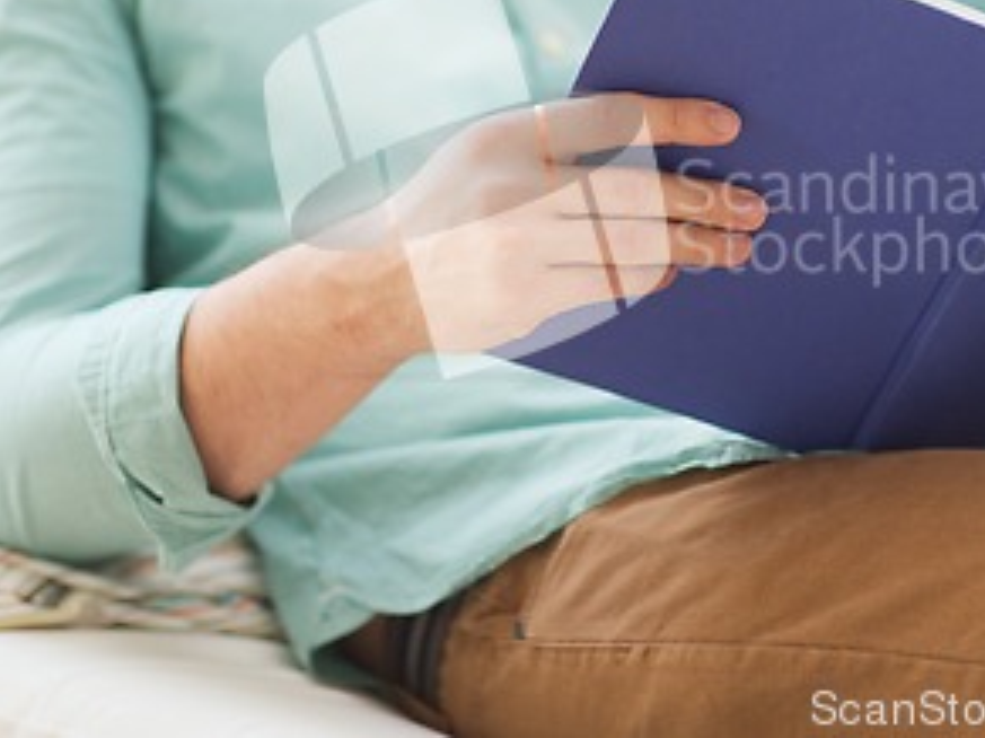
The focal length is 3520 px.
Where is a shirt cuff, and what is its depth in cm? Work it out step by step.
Pixel: (157, 428)
Edge pixels: (120, 302), (187, 563)
Span in pixels = sqrt((187 - 120)^2 + (563 - 302)^2) = 269 px
Physical span: about 11.7 cm
Distance = focal length * physical span / span in pixels = 3520 * 11.7 / 269 = 153.1 cm
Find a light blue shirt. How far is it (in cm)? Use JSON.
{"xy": [157, 116], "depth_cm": 173.0}
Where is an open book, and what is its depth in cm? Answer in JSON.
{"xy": [942, 194], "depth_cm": 140.2}
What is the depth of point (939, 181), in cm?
140.0
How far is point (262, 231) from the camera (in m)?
1.693
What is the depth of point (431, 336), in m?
1.445
